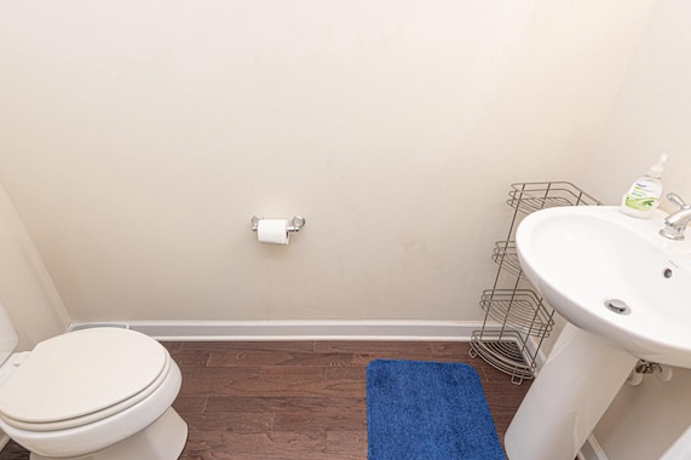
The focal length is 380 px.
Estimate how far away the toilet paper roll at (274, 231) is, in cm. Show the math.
Edge pixels: (256, 233), (288, 233)
Actual size ≈ 12.2 cm
Size in pixels = 288 − 256 = 32 px
Distance = focal length × actual size / size in pixels = 380 × 12.2 / 32 = 144.9 cm
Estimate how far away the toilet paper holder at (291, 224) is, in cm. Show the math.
Edge pixels: (251, 223), (305, 223)
Actual size ≈ 21.4 cm
Size in pixels = 305 − 251 = 54 px
Distance = focal length × actual size / size in pixels = 380 × 21.4 / 54 = 150.6 cm
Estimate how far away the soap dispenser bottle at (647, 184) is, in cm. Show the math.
Edge pixels: (667, 154), (625, 214)
Actual size ≈ 19.4 cm
Size in pixels = √((667 − 625)² + (214 − 154)²) = 73 px
Distance = focal length × actual size / size in pixels = 380 × 19.4 / 73 = 101.0 cm
